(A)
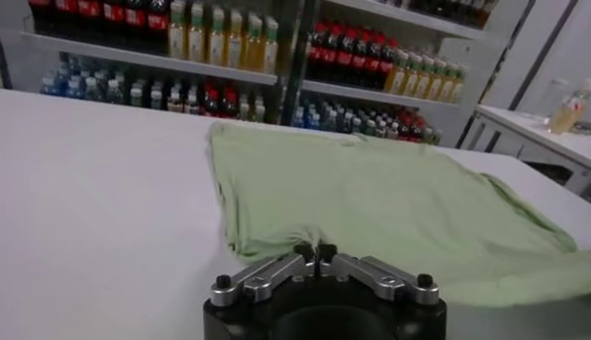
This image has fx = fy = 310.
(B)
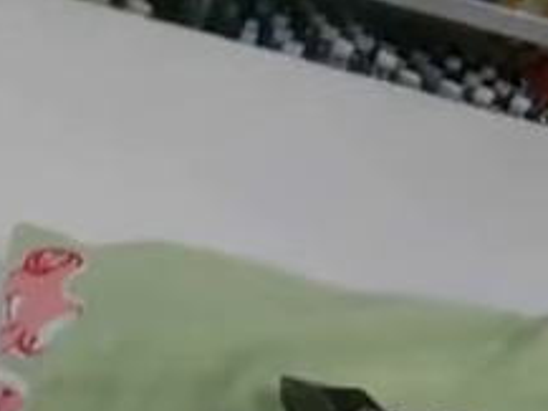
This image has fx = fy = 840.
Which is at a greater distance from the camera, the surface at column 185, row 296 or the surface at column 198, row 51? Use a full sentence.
Comparing the surface at column 185, row 296 with the surface at column 198, row 51, the object at greater depth is the surface at column 198, row 51.
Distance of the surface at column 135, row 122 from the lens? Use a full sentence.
The surface at column 135, row 122 is at a depth of 0.431 m.
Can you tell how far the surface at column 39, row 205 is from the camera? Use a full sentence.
The z-distance from the camera to the surface at column 39, row 205 is 0.335 m.
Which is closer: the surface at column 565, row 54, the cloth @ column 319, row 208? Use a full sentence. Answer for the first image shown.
Between the surface at column 565, row 54 and the cloth @ column 319, row 208, the lens is nearest to the cloth @ column 319, row 208.
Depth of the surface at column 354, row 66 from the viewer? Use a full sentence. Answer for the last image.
The depth at the surface at column 354, row 66 is 1.472 m.
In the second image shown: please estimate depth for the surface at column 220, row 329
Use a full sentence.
Measured from the camera, the surface at column 220, row 329 is 0.314 m away.
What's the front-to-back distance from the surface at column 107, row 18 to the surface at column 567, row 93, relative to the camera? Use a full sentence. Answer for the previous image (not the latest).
The depth offset of the surface at column 567, row 93 relative to the surface at column 107, row 18 is 0.192 m.
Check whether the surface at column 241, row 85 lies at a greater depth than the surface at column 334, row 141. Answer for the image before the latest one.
Yes
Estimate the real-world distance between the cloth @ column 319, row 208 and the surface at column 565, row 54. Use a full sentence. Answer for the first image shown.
Going straight from the cloth @ column 319, row 208 to the surface at column 565, row 54 covers 2.899 m.
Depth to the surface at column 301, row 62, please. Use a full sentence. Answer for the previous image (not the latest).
The surface at column 301, row 62 lies at roughly 1.185 m from the camera.
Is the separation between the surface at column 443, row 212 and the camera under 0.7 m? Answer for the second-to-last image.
Yes
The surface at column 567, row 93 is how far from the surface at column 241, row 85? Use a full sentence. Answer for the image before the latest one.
The straight-line distance between the surface at column 241, row 85 and the surface at column 567, row 93 is 1.402 m.
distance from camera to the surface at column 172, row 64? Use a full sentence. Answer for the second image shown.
The camera's distance to the surface at column 172, row 64 comes out to 0.513 m.
